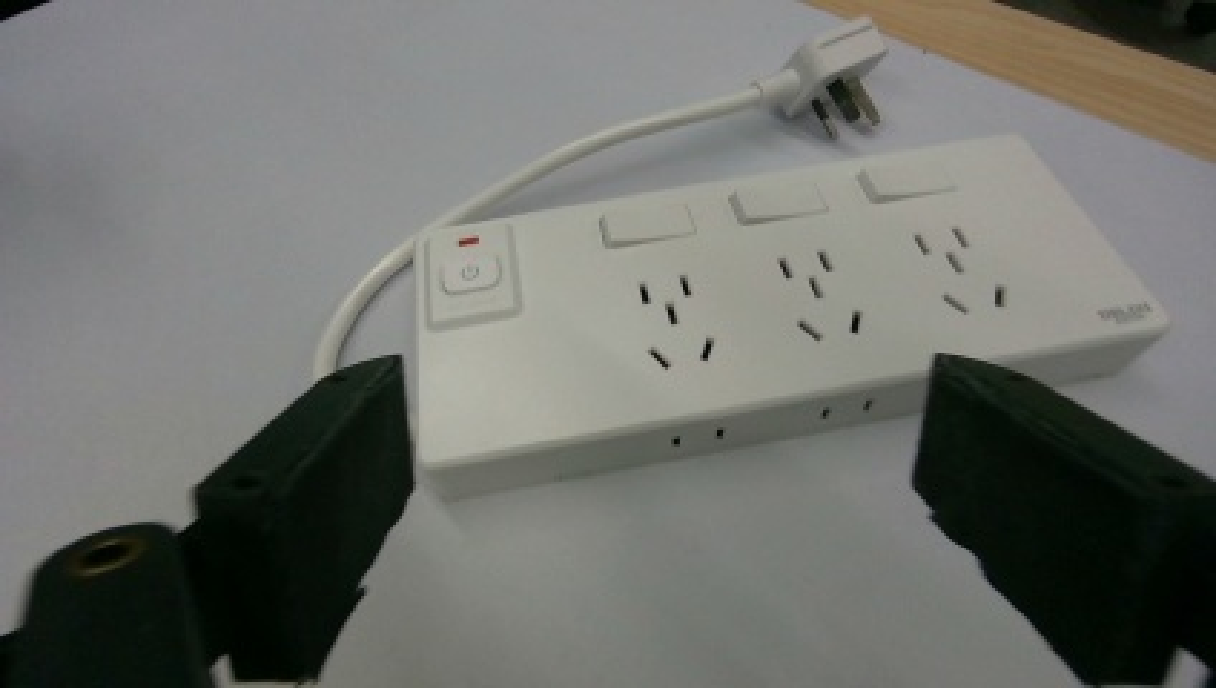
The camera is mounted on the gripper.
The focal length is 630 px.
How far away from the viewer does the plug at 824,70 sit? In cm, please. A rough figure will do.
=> Estimated at 23cm.
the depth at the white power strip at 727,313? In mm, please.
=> I'd say 184mm.
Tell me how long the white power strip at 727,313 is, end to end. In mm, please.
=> My estimate is 211mm.
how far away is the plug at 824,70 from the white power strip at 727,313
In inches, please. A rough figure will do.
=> They're about 5in apart.
